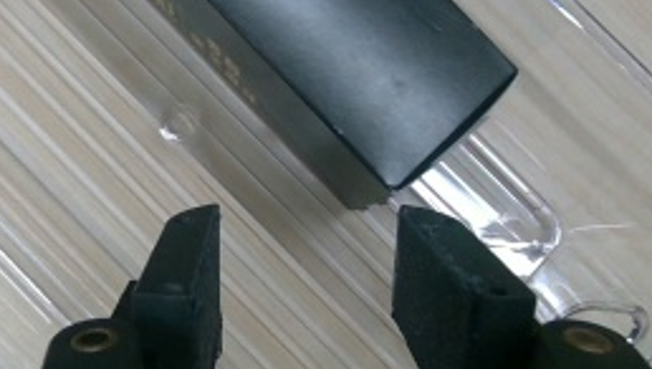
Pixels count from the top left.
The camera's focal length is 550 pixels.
[INFO] nearest to cam (pixel x=461, y=317|pixel x=496, y=178): Pixel x=461, y=317
[INFO] more remote of pixel x=266, y=107 and pixel x=380, y=190: Pixel x=266, y=107
[INFO] pixel x=261, y=256 range from camera: 0.190 meters
[INFO] camera proximity pixel x=534, y=117 vs pixel x=446, y=319: Pixel x=446, y=319
[INFO] Euclidean pixel x=496, y=178–pixel x=266, y=107: 0.091 meters
[INFO] pixel x=461, y=317 to pixel x=261, y=256 dist: 0.120 meters
